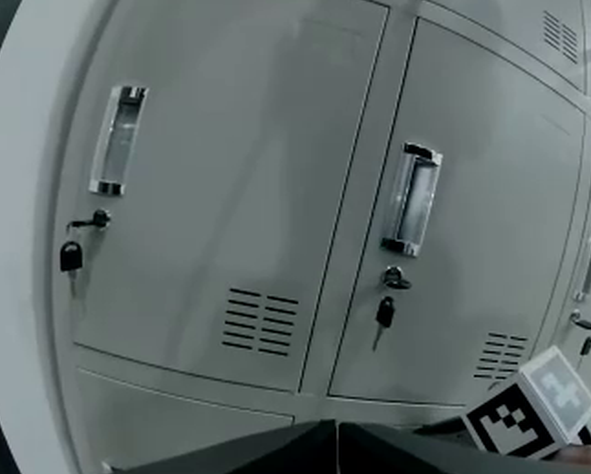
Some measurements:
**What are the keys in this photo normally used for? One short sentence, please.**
They are used to lock and unlock the locker doors.

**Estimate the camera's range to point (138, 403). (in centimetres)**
Looks like 26.0 centimeters.

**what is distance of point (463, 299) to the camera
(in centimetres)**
Its depth is about 25.5 centimeters.

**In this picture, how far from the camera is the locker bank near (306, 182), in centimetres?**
That's 26.7 centimeters.

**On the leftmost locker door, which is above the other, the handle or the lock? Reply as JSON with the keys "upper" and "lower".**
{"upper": "handle", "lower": "lock"}

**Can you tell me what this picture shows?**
It's a tilted, close-up view of grey metal lockers with keys hanging from their locks, with dark gripper parts and a black-and-white patterned marker cube at the bottom edge.

